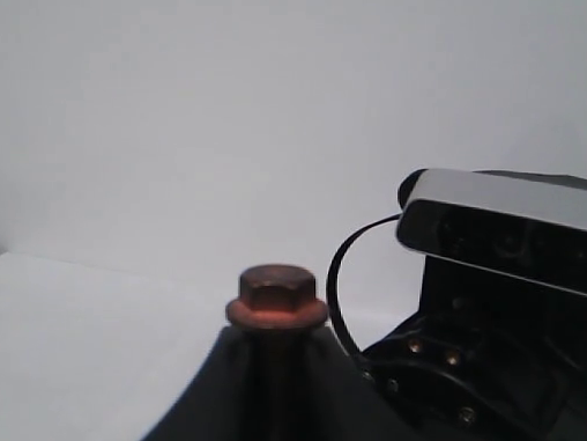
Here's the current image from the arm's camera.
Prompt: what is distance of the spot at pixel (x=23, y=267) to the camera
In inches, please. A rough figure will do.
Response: 29 in

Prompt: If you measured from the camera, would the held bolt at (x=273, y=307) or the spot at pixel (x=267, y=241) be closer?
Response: The held bolt at (x=273, y=307)

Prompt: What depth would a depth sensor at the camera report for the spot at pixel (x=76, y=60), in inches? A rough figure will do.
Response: 27 in

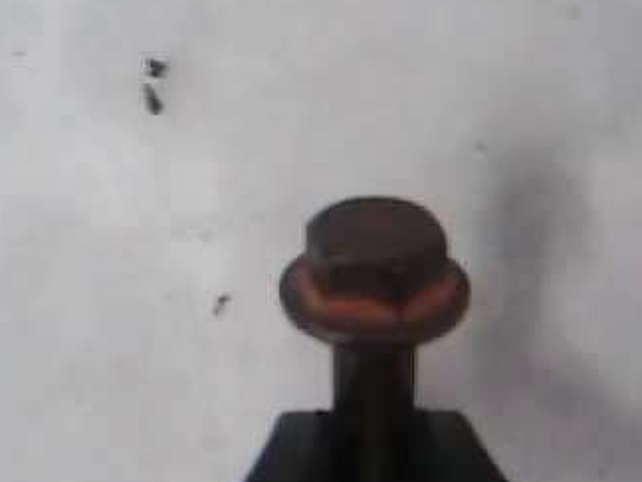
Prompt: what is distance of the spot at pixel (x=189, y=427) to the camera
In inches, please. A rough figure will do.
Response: 6 in

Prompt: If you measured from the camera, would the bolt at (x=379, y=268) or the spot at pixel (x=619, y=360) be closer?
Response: The bolt at (x=379, y=268)

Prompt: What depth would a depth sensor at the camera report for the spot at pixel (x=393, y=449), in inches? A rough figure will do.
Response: 4 in

